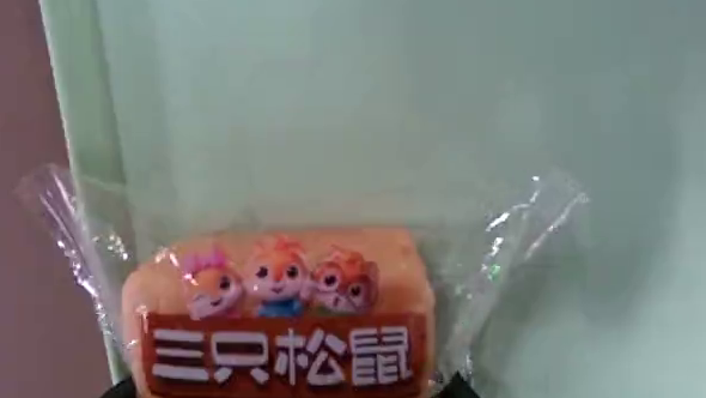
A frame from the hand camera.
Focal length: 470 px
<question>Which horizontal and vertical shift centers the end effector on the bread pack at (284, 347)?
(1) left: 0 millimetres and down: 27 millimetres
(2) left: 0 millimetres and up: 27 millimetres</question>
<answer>2</answer>
